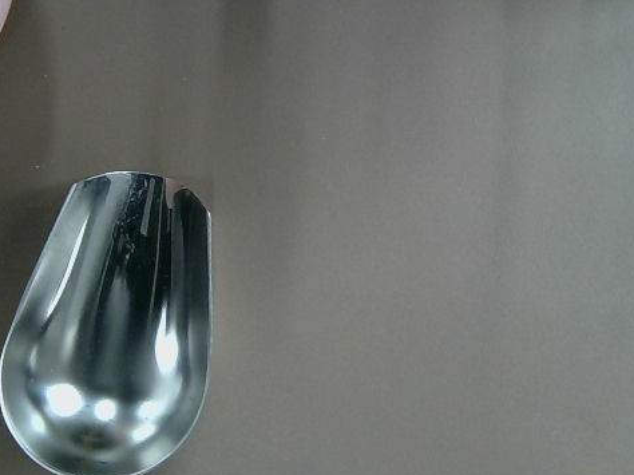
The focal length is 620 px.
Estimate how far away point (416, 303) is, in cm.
33.8
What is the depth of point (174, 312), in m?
0.31
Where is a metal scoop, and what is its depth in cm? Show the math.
Pixel: (103, 364)
Opposite edges: (13, 326), (204, 394)
Span in pixels = sqrt((204 - 13)^2 + (394 - 326)^2) = 203 px
True span ≈ 9.7 cm
Distance from the camera = focal length * true span / span in pixels = 620 * 9.7 / 203 = 29.6 cm
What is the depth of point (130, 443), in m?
0.30
